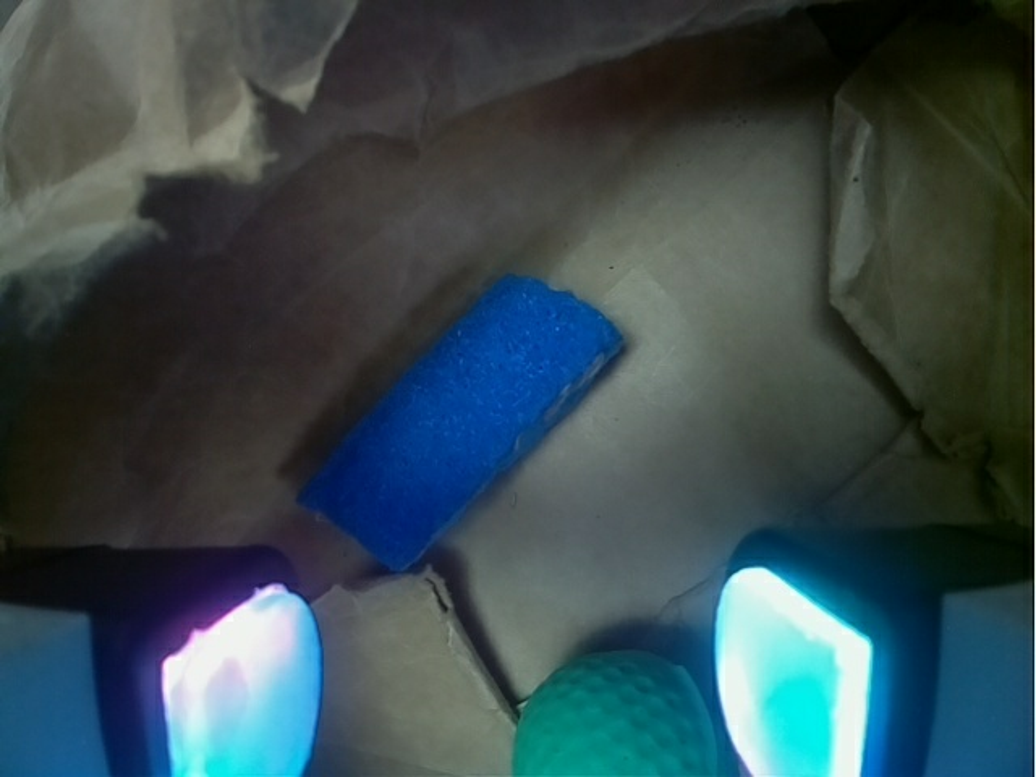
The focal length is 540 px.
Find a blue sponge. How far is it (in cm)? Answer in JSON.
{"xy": [520, 360], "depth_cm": 10.4}
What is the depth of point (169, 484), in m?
0.11
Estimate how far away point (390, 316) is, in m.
0.12
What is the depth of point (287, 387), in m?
0.12
